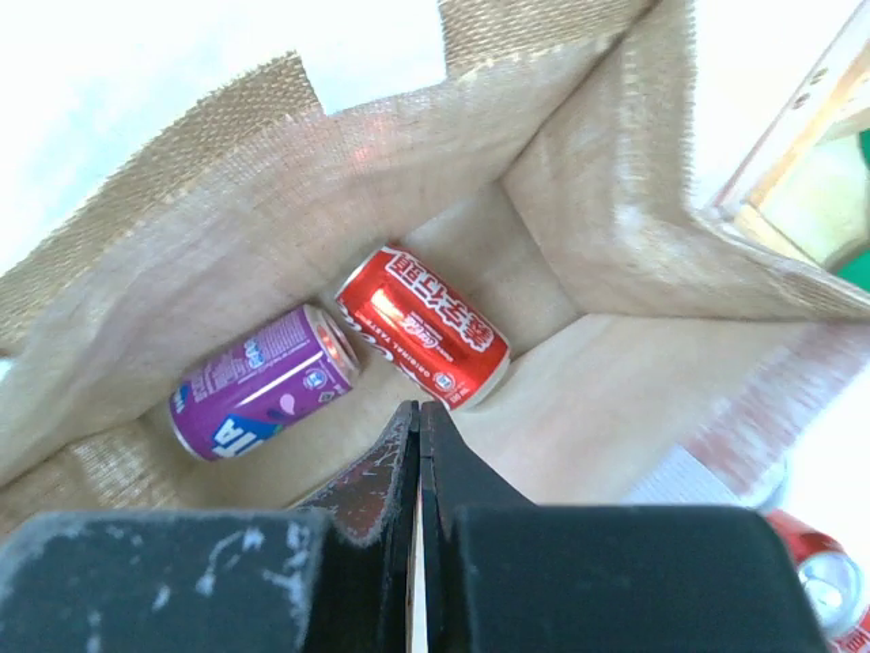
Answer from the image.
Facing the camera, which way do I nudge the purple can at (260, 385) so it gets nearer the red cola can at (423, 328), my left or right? left
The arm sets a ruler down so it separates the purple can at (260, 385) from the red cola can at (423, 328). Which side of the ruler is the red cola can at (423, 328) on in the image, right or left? right
